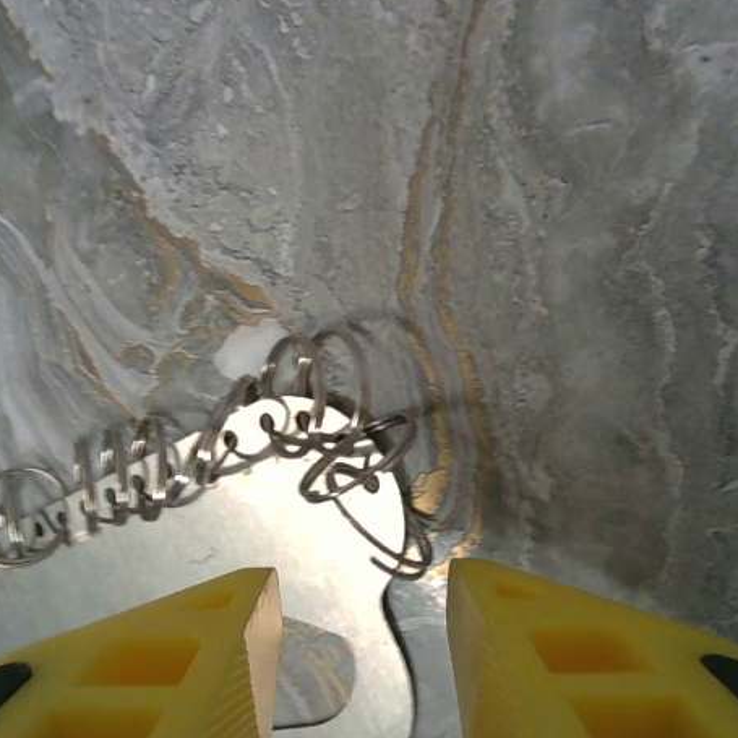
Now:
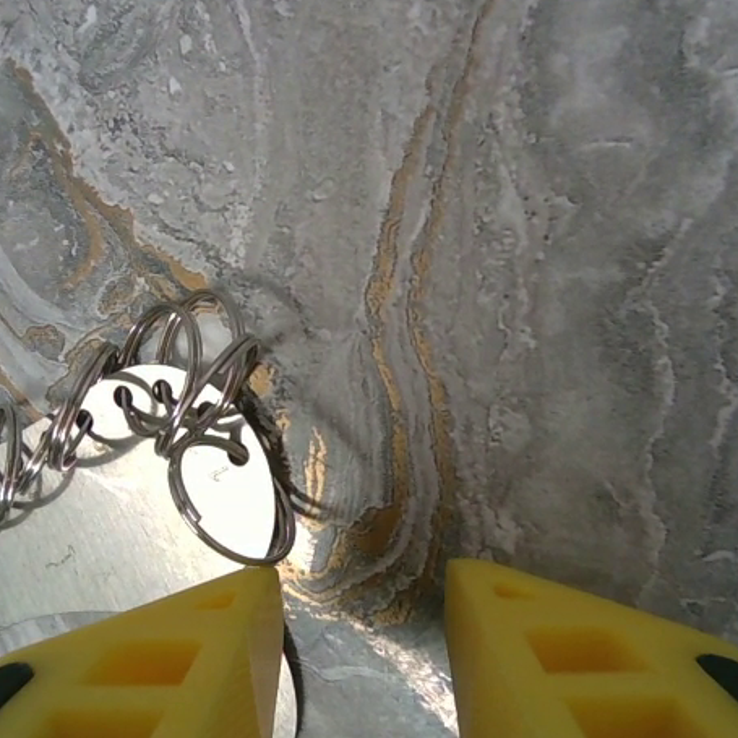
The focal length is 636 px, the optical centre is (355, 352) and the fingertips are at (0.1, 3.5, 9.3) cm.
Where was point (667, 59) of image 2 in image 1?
[632, 45]
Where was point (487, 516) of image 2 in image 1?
[522, 470]
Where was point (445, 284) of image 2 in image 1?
[462, 268]
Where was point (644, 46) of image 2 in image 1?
[611, 37]
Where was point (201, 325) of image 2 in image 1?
[263, 329]
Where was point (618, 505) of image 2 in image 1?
[638, 447]
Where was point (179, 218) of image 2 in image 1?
[236, 240]
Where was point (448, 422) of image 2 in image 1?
[478, 389]
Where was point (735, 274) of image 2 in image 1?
[717, 227]
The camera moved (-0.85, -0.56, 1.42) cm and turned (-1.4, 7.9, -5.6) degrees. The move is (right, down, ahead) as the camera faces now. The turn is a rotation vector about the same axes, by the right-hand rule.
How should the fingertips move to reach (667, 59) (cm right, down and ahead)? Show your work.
Same point in image 1: (632, 45)
Lens distortion: small
Corrected for the turn = (632, 45) rotated by (1.4, -7.9, 5.6) degrees = (563, 65)
Disparity in x = 563 − 667 = -104 px
Pixels from centre = 563 − 355 = 208 px
Depth = (focal length × move right − pixels from centre × move ahead) ÷ disparity = (636 × (-0.85) − 208 × 1.42) ÷ (-104) = (-540.6 − 295.36) ÷ (-104) = -835.96 ÷ (-104) = 8.0 cm
Right of the camera = (x − centre x) × depth ÷ focal length = (667 − 355) × 8.0 ÷ 636 = 3.9 cm
Down from the camera = (y − centre y) × depth ÷ focal length = (59 − 352) × 8.0 ÷ 636 = -3.7 cm
Offset = (right, down, depth) − fingertips = (3.9, -3.7, 8.0) − (0.1, 3.5, 9.3) = (3.8, -7.2, -1.3) cm
Between the fingers? no
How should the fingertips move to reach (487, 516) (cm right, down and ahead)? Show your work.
Same point in image 1: (522, 470)
Lens distortion: small
Corrected for the turn = (522, 470) rotated by (1.4, -7.9, 5.6) degrees = (420, 462)
Disparity in x = 420 − 487 = -67 px
Pixels from centre = 420 − 355 = 65 px
Depth = (focal length × move right − pixels from centre × move ahead) ÷ disparity = (636 × (-0.85) − 65 × 1.42) ÷ (-67) = (-540.6 − 92.3) ÷ (-67) = -632.9 ÷ (-67) = 9.4 cm
Right of the camera = (x − centre x) × depth ÷ focal length = (487 − 355) × 9.4 ÷ 636 = 2.0 cm
Down from the camera = (y − centre y) × depth ÷ focal length = (516 − 352) × 9.4 ÷ 636 = 2.4 cm
Offset = (right, down, depth) − fingertips = (2.0, 2.4, 9.4) − (0.1, 3.5, 9.3) = (1.9, -1.1, 0.1) cm
Between the fingers? maybe
